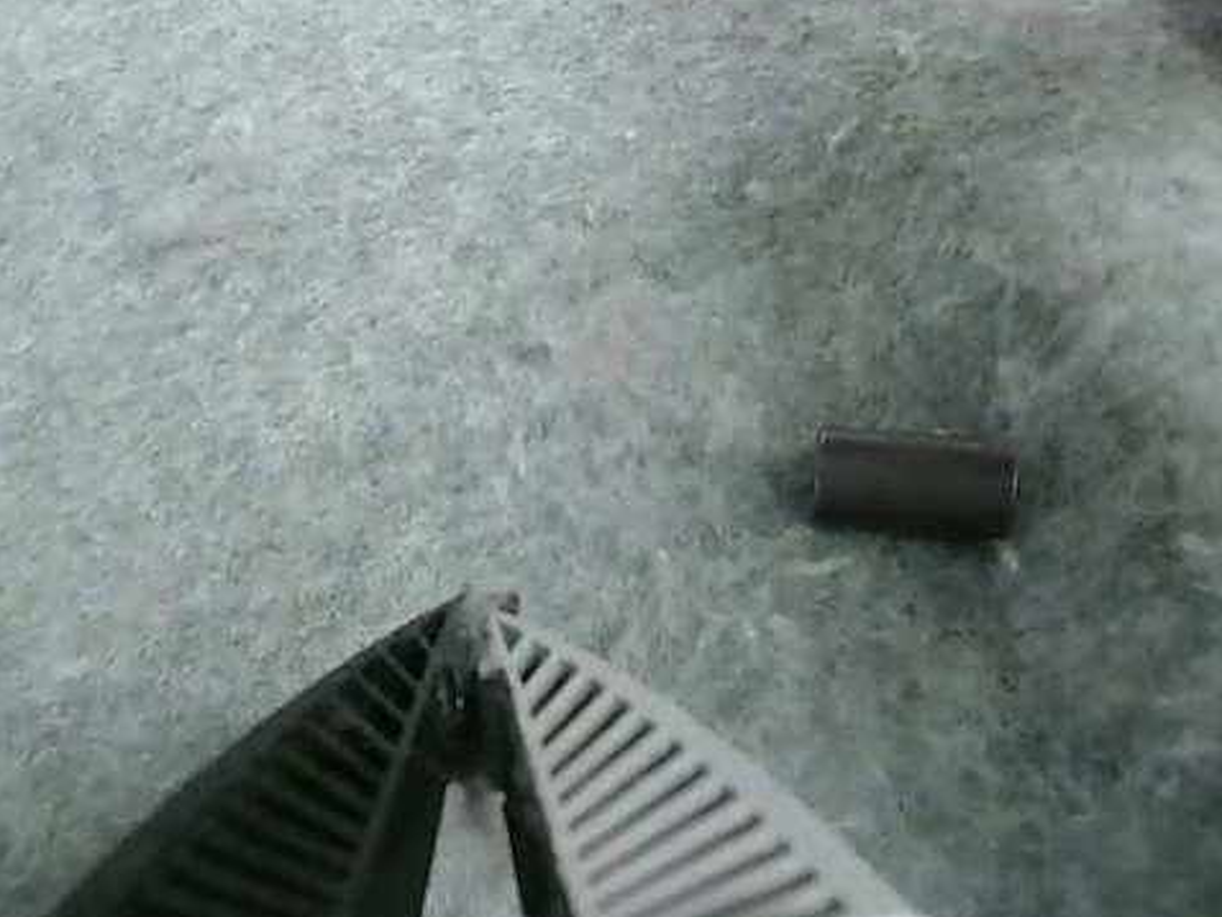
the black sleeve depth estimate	205 millimetres
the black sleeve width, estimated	19 millimetres
